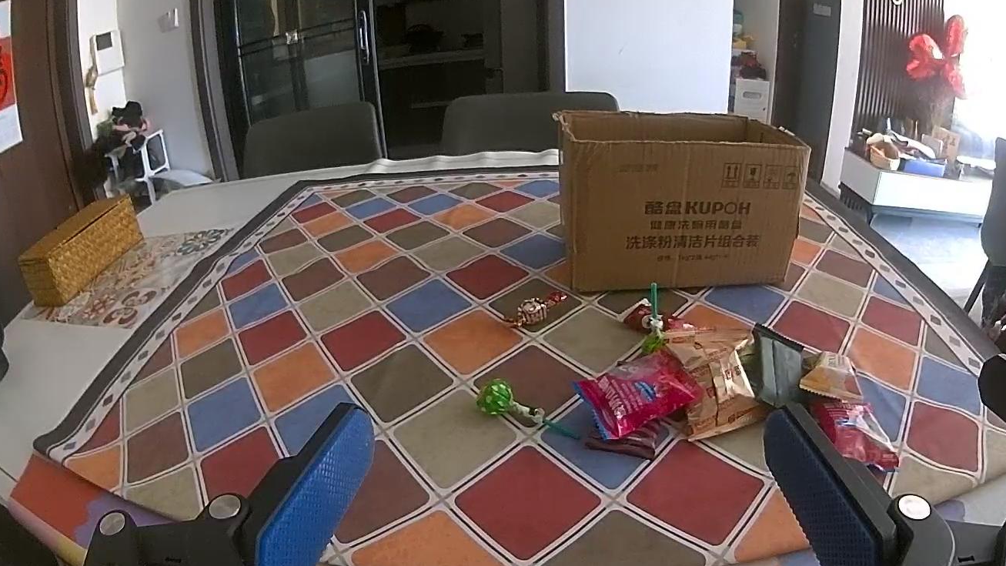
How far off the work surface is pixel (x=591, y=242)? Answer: Around 6.0 cm.
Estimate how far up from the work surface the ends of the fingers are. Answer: Around 15.6 cm.
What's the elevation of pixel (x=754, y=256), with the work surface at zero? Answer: Around 3.9 cm.
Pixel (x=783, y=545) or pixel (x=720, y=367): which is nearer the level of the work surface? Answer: Pixel (x=783, y=545).
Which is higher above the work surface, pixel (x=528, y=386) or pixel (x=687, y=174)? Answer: Pixel (x=687, y=174).
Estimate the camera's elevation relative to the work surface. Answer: Around 25.1 cm.
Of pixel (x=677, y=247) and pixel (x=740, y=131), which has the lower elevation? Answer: Pixel (x=677, y=247).
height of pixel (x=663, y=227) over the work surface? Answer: Around 7.3 cm.
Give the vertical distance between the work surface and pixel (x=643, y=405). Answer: Around 2.8 cm.
